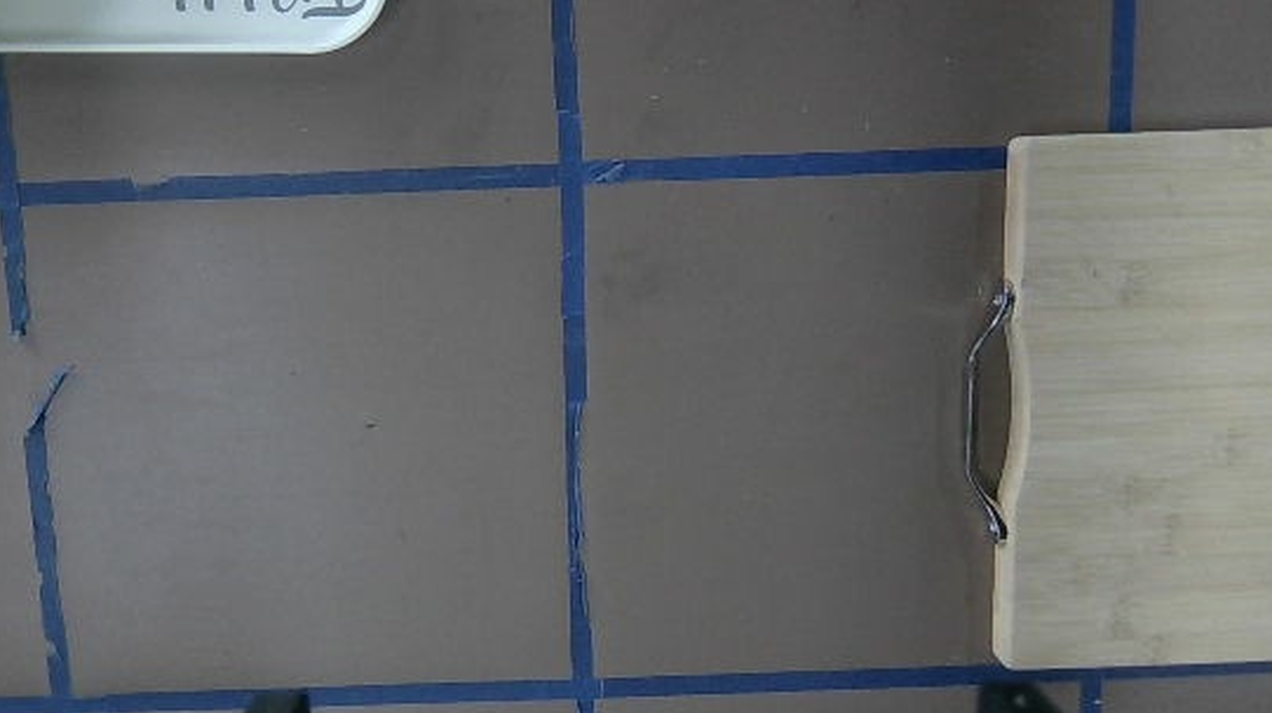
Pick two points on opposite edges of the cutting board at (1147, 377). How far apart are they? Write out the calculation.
Physical size: about 23.5 cm
Edges: (1147, 134), (1147, 662)
Size in the image = 662 - 134 = 528 px
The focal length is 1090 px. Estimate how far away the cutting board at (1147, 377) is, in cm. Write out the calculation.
Distance from the camera = focal length * physical size / size in the image = 1090 * 23.5 / 528 = 48.5 cm
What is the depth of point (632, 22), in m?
0.463
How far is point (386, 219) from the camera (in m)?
0.475
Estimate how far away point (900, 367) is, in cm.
48.5
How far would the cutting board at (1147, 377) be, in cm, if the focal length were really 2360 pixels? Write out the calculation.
Distance from the camera = focal length * physical size / size in the image = 2360 * 23.5 / 528 = 105.0 cm
